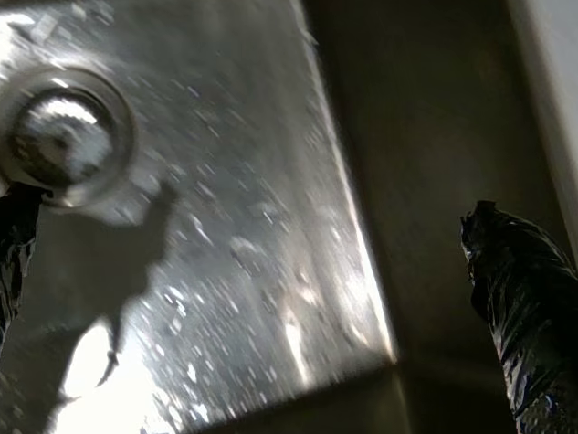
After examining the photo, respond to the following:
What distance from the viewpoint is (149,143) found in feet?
1.613

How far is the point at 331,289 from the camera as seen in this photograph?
52.1cm

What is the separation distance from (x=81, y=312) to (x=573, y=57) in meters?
0.371

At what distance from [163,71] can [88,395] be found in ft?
0.903

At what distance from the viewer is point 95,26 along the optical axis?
0.485m

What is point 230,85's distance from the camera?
52.3 centimetres

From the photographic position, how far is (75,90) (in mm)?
472

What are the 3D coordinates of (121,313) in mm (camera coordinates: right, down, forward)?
(-134, 78, 460)

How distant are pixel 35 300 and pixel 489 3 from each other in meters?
0.367

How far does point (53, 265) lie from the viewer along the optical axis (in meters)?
0.447

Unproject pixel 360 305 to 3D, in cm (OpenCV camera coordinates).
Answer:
(5.9, 7.7, 52.5)

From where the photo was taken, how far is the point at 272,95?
0.537 meters

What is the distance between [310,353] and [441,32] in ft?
0.866

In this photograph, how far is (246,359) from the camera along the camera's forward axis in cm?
48.9

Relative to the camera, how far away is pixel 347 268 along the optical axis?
0.527 m

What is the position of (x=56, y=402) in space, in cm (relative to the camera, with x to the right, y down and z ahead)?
(-18.1, 14.5, 43.3)

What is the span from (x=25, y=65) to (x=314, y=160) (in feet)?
0.831

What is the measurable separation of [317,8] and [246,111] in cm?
9.9
